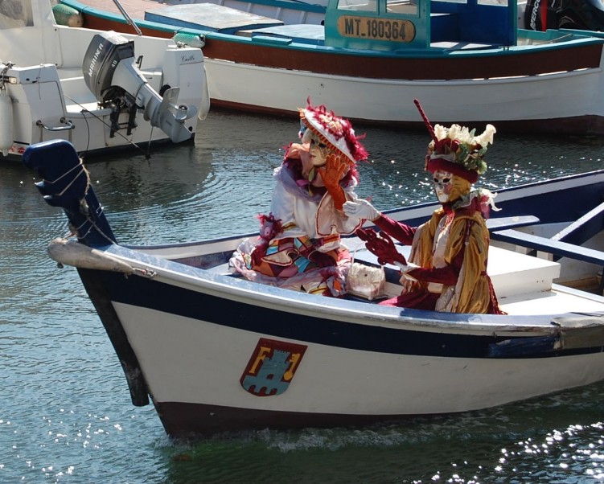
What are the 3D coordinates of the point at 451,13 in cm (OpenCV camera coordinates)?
(184, -281, 2037)

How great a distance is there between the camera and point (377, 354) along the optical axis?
7.49 m

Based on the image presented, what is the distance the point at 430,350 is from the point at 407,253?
142cm

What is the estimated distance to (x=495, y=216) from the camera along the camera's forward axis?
11.0 m

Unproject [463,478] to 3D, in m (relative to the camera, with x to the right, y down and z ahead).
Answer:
(0.74, 1.09, 7.61)

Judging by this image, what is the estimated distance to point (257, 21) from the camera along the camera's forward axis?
22056mm

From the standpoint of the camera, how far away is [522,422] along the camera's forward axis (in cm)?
834

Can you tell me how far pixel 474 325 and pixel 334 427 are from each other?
0.95 m

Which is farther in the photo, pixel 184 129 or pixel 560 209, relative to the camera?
pixel 184 129

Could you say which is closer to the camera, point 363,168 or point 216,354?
point 216,354

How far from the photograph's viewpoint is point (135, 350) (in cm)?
713

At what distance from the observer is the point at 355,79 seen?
19.2 meters

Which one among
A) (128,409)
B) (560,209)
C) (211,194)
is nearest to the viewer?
(128,409)

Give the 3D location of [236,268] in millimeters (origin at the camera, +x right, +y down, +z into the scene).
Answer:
(-344, 141, 8660)

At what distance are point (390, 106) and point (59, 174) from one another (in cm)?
1297

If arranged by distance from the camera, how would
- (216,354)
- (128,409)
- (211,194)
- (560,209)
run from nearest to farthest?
(216,354) < (128,409) < (560,209) < (211,194)

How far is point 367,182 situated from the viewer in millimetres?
15643

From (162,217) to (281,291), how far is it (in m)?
6.95

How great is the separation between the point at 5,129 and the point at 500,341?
28.4ft

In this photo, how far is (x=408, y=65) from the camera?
18.7 meters

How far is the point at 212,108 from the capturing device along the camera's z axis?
20983 mm

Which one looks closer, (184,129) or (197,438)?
(197,438)

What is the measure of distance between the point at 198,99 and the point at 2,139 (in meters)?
2.45
